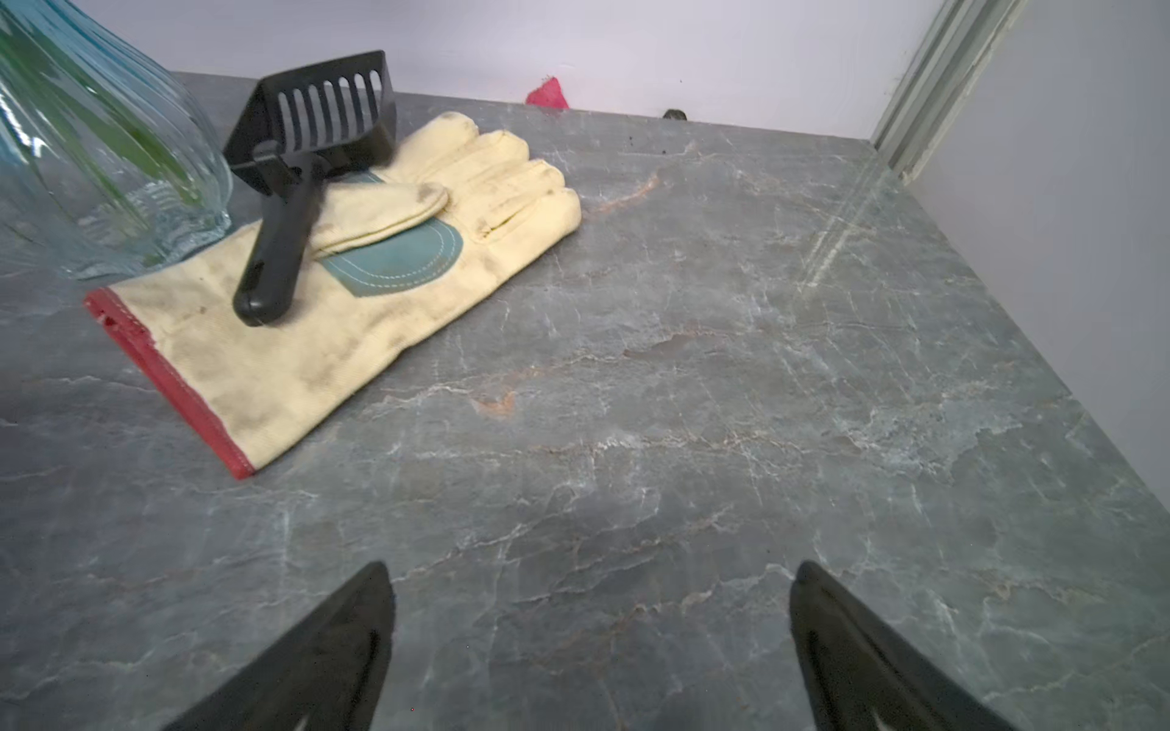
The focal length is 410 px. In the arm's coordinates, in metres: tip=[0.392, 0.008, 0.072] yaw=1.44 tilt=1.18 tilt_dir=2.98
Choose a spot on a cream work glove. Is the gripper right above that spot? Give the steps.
Cream work glove: pixel (424, 234)
Spot straight below the gripper: (577, 637)
Offset right in the image ≈ -0.092 m
Offset up in the image ≈ 0.179 m
Image right, in the arm's axes = (cos(yaw), sin(yaw)) = (cos(1.44), sin(1.44)) = (0.130, 0.991)
Image up, in the arm's axes = (-sin(yaw), cos(yaw)) = (-0.991, 0.130)
Move = offset right × image right + offset up × image up = -0.092 × (0.130, 0.991) + 0.179 × (-0.991, 0.130) = (-0.189, -0.068) m
Goal = tip + move = (0.392, 0.008) + (-0.189, -0.068) = (0.203, -0.060) m
Distance to move = √((-0.189)² + (-0.068)²) = 0.201 m
Lined up (within 0.02 m)? 0.201 ≥ 0.02, so no
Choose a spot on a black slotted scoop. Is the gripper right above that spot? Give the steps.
Black slotted scoop: pixel (314, 128)
Spot straight below the gripper: (577, 637)
Offset right in the image ≈ -0.181 m
Offset up in the image ≈ 0.259 m
Image right, in the arm's axes = (cos(yaw), sin(yaw)) = (cos(1.44), sin(1.44)) = (0.130, 0.991)
Image up, in the arm's axes = (-sin(yaw), cos(yaw)) = (-0.991, 0.130)
Move = offset right × image right + offset up × image up = -0.181 × (0.130, 0.991) + 0.259 × (-0.991, 0.130) = (-0.280, -0.146) m
Goal = tip + move = (0.392, 0.008) + (-0.280, -0.146) = (0.112, -0.138) m
Distance to move = √((-0.280)² + (-0.146)²) = 0.316 m
Lined up (within 0.02 m)? 0.316 ≥ 0.02, so no
